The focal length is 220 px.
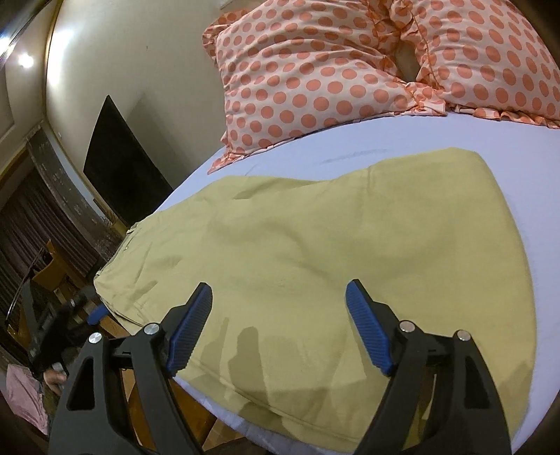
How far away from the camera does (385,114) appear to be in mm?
308

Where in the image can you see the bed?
(508,140)

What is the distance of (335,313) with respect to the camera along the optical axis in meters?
0.12

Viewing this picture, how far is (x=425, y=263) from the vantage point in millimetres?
115

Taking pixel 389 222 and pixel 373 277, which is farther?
pixel 389 222

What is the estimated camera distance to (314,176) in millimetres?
258

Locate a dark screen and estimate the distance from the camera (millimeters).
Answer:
[119, 167], 778 millimeters

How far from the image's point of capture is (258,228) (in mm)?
216

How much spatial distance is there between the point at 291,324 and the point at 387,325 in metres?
0.07

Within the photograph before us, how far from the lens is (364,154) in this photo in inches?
9.64

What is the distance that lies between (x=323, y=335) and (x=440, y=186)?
0.15 meters

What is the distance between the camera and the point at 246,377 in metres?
0.11

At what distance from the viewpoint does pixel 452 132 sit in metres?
0.20

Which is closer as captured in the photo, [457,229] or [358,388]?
[358,388]

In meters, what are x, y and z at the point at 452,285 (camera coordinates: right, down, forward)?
(0.103, 0.034, 0.095)

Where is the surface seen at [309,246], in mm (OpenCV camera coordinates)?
(23, 14, 171)

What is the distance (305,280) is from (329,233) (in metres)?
0.04

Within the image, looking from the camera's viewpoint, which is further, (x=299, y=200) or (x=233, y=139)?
(x=233, y=139)

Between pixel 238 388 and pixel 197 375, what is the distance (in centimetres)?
4.1
